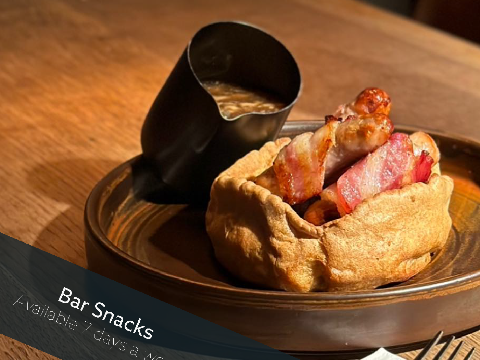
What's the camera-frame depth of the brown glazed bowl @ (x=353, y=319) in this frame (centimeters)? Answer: About 49.7 centimeters
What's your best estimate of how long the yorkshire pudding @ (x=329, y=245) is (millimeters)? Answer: About 104 millimeters
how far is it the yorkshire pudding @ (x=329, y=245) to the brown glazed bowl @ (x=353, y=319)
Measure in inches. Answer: About 1.6 inches
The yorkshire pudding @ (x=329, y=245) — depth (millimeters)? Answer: About 525 millimeters
